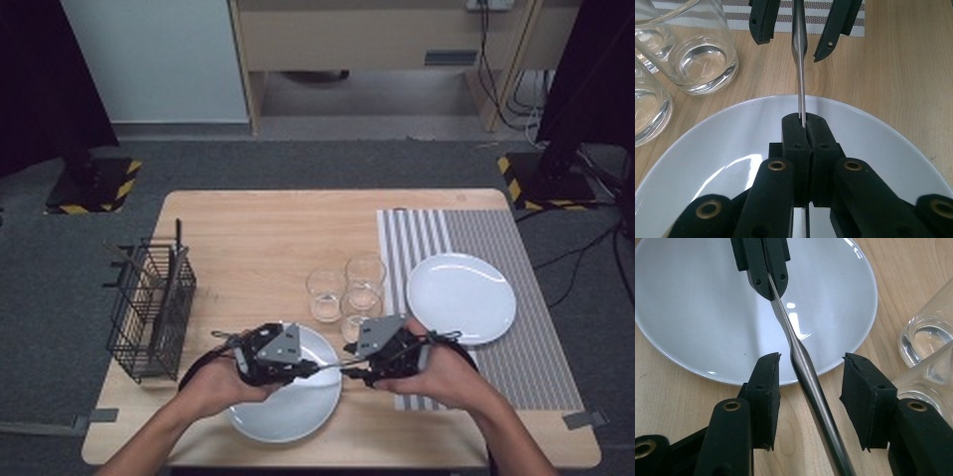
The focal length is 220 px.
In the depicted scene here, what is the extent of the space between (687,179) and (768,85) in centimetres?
10.1

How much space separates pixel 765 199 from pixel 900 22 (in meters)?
0.230

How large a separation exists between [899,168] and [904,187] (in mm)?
12

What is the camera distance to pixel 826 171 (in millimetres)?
79

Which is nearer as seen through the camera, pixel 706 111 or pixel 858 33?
pixel 706 111

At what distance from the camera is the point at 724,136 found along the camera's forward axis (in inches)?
6.10

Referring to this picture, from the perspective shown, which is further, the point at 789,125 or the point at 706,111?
the point at 706,111

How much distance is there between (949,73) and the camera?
0.628 feet

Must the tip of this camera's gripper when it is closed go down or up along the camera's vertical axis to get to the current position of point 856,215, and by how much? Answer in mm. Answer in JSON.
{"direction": "down", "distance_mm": 18}

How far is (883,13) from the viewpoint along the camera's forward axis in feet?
0.741

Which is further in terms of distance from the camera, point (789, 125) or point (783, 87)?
point (783, 87)

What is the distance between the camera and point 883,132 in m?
0.145

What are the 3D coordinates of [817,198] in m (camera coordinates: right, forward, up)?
(0.009, 0.081, -0.030)

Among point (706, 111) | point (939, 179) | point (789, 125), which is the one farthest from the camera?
point (706, 111)

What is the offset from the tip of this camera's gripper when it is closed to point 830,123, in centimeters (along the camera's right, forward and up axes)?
(2.3, 4.1, 0.4)

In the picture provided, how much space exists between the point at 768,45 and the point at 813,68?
0.053 metres

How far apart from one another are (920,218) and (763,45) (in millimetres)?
196

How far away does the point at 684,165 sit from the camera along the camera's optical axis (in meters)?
0.145

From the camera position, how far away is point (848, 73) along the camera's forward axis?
7.66 inches

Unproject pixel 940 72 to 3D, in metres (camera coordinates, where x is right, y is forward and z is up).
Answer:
(0.125, 0.192, 0.041)

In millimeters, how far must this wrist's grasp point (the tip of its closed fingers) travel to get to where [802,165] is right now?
37

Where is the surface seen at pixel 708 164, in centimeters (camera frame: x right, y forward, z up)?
(-6.1, 15.1, -3.3)

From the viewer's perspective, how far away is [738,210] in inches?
2.36

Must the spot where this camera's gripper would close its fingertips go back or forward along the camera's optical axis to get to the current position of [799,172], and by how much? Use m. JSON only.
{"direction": "back", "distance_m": 0.035}

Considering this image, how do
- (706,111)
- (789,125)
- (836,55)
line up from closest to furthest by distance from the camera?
(789,125) → (706,111) → (836,55)

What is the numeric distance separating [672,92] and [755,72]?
8.0 cm

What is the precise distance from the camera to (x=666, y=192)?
0.451 ft
